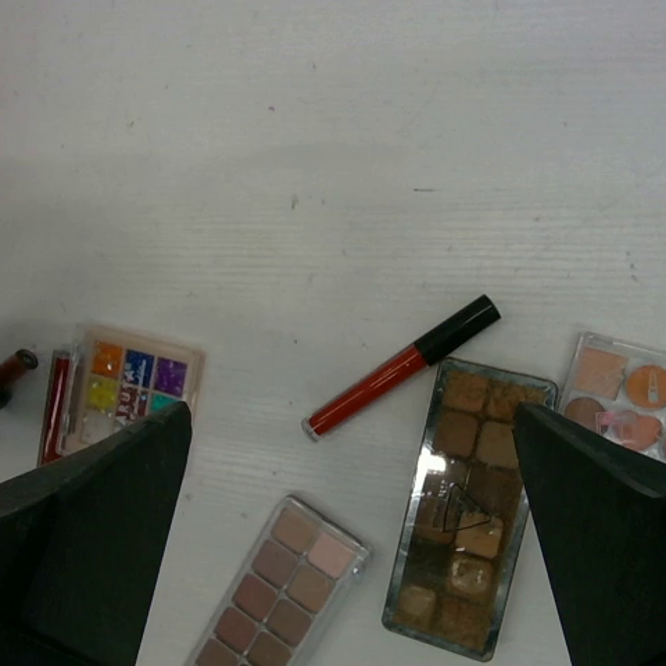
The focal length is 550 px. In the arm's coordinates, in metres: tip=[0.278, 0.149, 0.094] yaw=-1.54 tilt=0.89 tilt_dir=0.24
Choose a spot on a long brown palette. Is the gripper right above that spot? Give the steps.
Long brown palette: at (471, 507)
Where the gripper would land: (408, 391)
Gap right in the image ≈ 0.027 m
Gap up in the image ≈ -0.052 m
Image right, in the arm's axes = (cos(yaw), sin(yaw)) = (cos(-1.54), sin(-1.54)) = (0.031, -1.000)
Image up, in the arm's axes = (-sin(yaw), cos(yaw)) = (1.000, 0.031)
Move = gap right · image right + gap up · image up = 0.027 · (0.031, -1.000) + (-0.052) · (1.000, 0.031) = (-0.051, -0.029) m
Goal = tip + move = (0.278, 0.149) + (-0.051, -0.029) = (0.227, 0.120) m
Distance to move = √((-0.051)² + (-0.029)²) = 0.059 m
Lined up (within 0.02 m)? 0.059 ≥ 0.02, so no
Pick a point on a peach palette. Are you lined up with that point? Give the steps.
Peach palette: at (655, 410)
Where the gripper would land: (408, 391)
Gap right in the image ≈ 0.104 m
Gap up in the image ≈ -0.007 m
Image right, in the arm's axes = (cos(yaw), sin(yaw)) = (cos(-1.54), sin(-1.54)) = (0.031, -1.000)
Image up, in the arm's axes = (-sin(yaw), cos(yaw)) = (1.000, 0.031)
Move = gap right · image right + gap up · image up = 0.104 · (0.031, -1.000) + (-0.007) · (1.000, 0.031) = (-0.004, -0.104) m
Goal = tip + move = (0.278, 0.149) + (-0.004, -0.104) = (0.274, 0.045) m
Distance to move = √((-0.004)² + (-0.104)²) = 0.104 m
Lined up (within 0.02 m)? 0.104 ≥ 0.02, so no
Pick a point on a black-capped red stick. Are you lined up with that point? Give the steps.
Black-capped red stick: at (405, 368)
Where the gripper would land: (408, 391)
Gap right in the image ≈ 0.000 m
Gap up in the image ≈ 0.011 m
Image right, in the arm's axes = (cos(yaw), sin(yaw)) = (cos(-1.54), sin(-1.54)) = (0.031, -1.000)
Image up, in the arm's axes = (-sin(yaw), cos(yaw)) = (1.000, 0.031)
Move = gap right · image right + gap up · image up = 0.000 · (0.031, -1.000) + 0.011 · (1.000, 0.031) = (0.011, 0.000) m
Goal = tip + move = (0.278, 0.149) + (0.011, 0.000) = (0.289, 0.149) m
Distance to move = √(0.011² + 0.000²) = 0.011 m
Lined up (within 0.02 m)? 0.011 < 0.02, so yes
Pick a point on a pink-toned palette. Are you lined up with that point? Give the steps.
Pink-toned palette: at (278, 582)
Where the gripper would land: (408, 391)
Gap right in the image ≈ -0.066 m
Gap up in the image ≈ -0.094 m
Image right, in the arm's axes = (cos(yaw), sin(yaw)) = (cos(-1.54), sin(-1.54)) = (0.031, -1.000)
Image up, in the arm's axes = (-sin(yaw), cos(yaw)) = (1.000, 0.031)
Move = gap right · image right + gap up · image up = -0.066 · (0.031, -1.000) + (-0.094) · (1.000, 0.031) = (-0.096, 0.063) m
Goal = tip + move = (0.278, 0.149) + (-0.096, 0.063) = (0.182, 0.212) m
Distance to move = √((-0.096)² + 0.063²) = 0.115 m
Lined up (within 0.02 m)? 0.115 ≥ 0.02, so no
